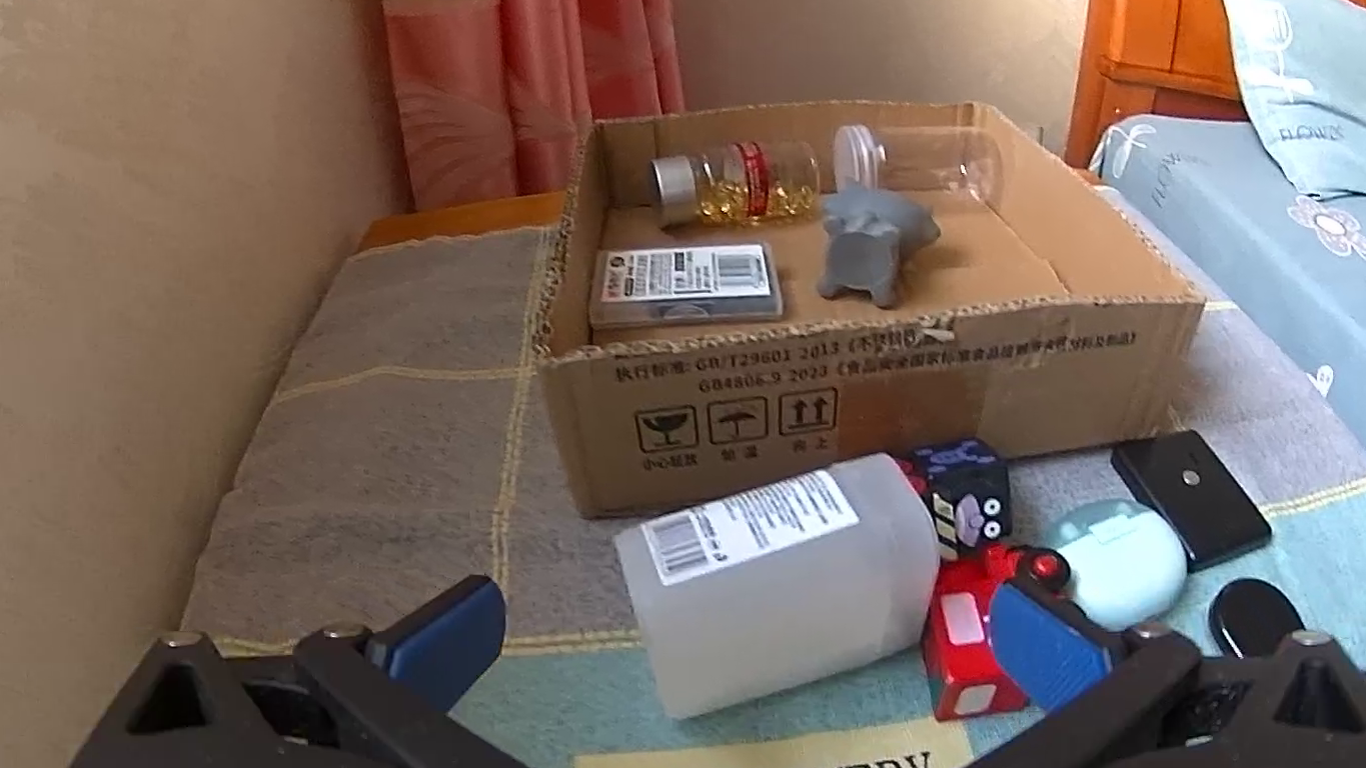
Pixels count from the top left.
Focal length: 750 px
Input: Where the cardboard box near (1043, 328) currently is, that's where the white labelled bottle near (837, 594) should go; what's the move in the camera's left/right, up/down and forward/back directions?
[A] left by 7.9 centimeters / down by 7.7 centimeters / forward by 5.2 centimeters
[B] left by 7.9 centimeters / up by 7.7 centimeters / forward by 5.2 centimeters
[C] right by 7.9 centimeters / down by 7.7 centimeters / forward by 5.2 centimeters
[D] right by 7.9 centimeters / up by 7.7 centimeters / forward by 5.2 centimeters
Output: D
Input: Is the white labelled bottle less wide than 13 centimeters?
[A] No
[B] Yes
Output: B
